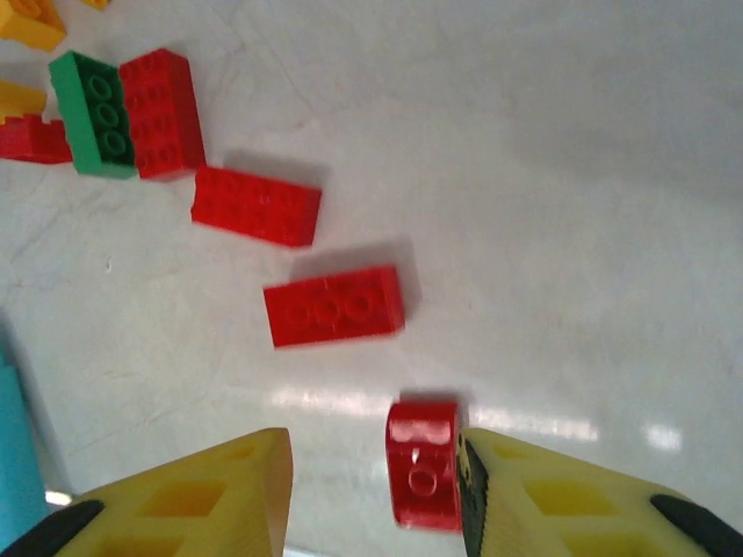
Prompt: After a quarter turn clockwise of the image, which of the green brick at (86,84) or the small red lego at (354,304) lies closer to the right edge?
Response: the green brick

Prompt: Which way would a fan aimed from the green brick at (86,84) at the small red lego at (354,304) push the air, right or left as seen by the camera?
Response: right

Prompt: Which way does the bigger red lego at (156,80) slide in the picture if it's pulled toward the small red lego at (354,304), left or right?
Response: right

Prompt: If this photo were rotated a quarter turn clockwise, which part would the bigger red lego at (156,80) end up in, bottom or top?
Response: top

